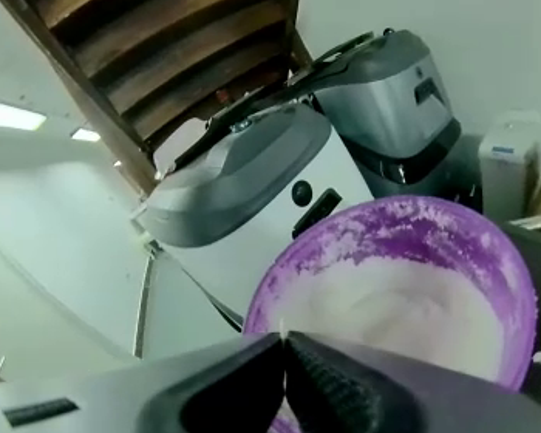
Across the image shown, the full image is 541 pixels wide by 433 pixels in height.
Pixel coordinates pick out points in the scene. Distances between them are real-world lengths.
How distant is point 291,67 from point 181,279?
2535 mm

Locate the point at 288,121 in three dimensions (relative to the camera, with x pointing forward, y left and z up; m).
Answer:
(0.459, -0.035, 0.196)

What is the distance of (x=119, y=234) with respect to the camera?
11.233 ft

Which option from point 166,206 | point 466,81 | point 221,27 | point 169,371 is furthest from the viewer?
point 221,27

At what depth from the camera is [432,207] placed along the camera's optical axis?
140mm

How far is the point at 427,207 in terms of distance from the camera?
0.143m

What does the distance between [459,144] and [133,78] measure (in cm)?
159.0

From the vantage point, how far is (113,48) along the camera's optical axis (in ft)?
2.470

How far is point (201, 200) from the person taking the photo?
406 millimetres

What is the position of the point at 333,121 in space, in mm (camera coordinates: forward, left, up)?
(849, -241, 371)

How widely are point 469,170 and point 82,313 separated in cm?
301.3

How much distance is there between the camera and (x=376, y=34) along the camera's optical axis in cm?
90.2

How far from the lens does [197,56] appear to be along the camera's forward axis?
1.088 meters

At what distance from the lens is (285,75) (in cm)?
162.7

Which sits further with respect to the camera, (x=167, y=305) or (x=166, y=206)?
(x=167, y=305)

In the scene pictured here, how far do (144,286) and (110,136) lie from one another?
2.431 meters

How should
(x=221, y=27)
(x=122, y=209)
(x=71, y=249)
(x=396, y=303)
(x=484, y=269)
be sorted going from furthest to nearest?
(x=122, y=209)
(x=71, y=249)
(x=221, y=27)
(x=396, y=303)
(x=484, y=269)

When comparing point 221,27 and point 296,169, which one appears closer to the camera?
point 296,169

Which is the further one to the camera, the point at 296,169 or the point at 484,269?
the point at 296,169

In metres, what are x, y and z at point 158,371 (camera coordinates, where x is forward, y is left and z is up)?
(0.065, 0.038, -0.051)

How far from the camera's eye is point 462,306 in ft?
0.423

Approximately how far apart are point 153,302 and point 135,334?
595 mm

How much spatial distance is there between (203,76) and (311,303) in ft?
5.026
